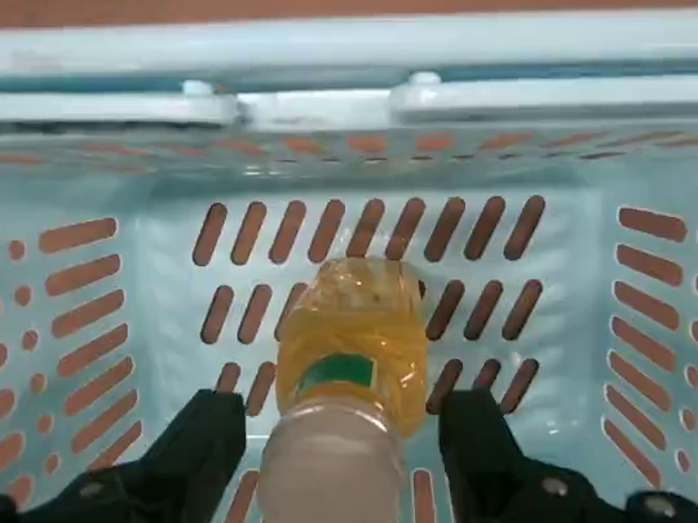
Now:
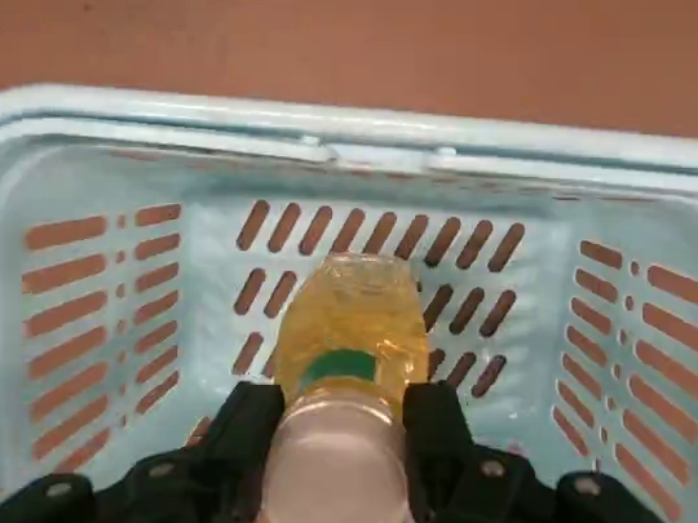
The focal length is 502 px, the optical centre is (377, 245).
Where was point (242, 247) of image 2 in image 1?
[200, 262]
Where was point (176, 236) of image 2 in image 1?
[114, 258]
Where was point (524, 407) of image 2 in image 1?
[566, 421]
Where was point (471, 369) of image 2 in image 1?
[496, 379]
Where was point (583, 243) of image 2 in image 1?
[624, 211]
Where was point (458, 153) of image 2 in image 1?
[442, 81]
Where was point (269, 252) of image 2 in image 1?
[234, 265]
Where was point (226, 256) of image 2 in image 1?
[184, 275]
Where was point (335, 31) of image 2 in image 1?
out of view
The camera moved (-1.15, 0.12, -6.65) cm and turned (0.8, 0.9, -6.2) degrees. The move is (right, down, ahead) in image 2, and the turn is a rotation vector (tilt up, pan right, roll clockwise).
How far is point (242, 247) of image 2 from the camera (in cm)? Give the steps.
In image 1: (200, 262)
Lens distortion: small
Without the rotation = (200, 262) rotated by (-0.8, -0.9, 6.2) degrees = (190, 249)
Disparity in x = 190 - 242 = -52 px
Pixels from centre = 190 - 377 = -187 px
Depth = (focal length * move right - pixels from centre * move ahead) / disparity = (502 * (-1.15) - (-187) * (-6.65)) / (-52) = (-577.3 - 1243.55) / (-52) = -1820.85 / (-52) = 35.0 cm
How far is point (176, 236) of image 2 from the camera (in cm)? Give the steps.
In image 1: (114, 258)
Lens distortion: small
Without the rotation = (114, 258) rotated by (-0.8, -0.9, 6.2) degrees = (104, 236)
Disparity in x = 104 - 176 = -72 px
Pixels from centre = 104 - 377 = -273 px
Depth = (focal length * move right - pixels from centre * move ahead) / disparity = (502 * (-1.15) - (-273) * (-6.65)) / (-72) = (-577.3 - 1815.45) / (-72) = -2392.75 / (-72) = 33.2 cm
